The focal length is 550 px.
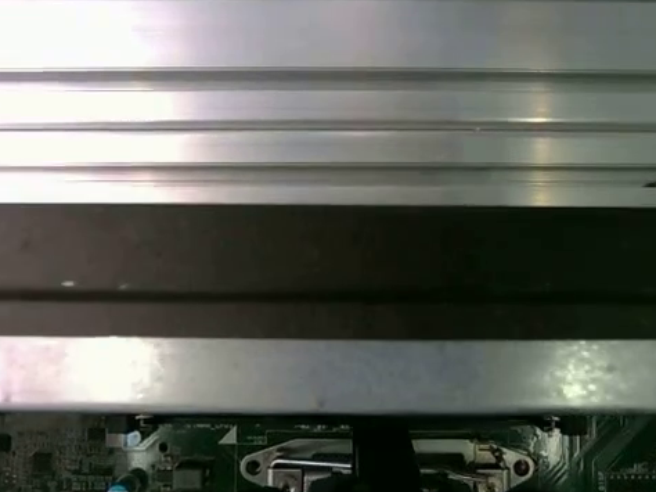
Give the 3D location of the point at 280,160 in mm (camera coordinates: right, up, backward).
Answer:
(-20, 37, -236)

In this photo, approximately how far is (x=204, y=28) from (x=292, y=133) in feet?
0.19

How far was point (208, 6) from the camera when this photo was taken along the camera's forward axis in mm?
234

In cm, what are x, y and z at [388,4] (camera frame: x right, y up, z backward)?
(2.6, 10.3, -23.1)

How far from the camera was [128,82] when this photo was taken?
9.30 inches

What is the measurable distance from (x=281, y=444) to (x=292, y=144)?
120mm

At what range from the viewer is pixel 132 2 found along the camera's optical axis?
0.770ft

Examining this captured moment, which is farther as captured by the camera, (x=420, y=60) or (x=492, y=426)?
(x=420, y=60)

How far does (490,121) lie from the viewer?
233mm

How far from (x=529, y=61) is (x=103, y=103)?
0.18 metres

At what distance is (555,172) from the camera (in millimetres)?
232

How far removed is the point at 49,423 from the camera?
198 mm

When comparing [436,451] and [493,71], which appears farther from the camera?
[493,71]

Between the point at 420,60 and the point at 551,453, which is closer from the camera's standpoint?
the point at 551,453

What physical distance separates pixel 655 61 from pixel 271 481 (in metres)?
0.23

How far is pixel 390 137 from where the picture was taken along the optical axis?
9.25 inches

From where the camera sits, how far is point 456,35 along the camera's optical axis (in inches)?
9.10

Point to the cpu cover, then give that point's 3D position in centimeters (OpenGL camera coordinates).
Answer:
[285,463], at (-1.5, -7.5, -19.3)
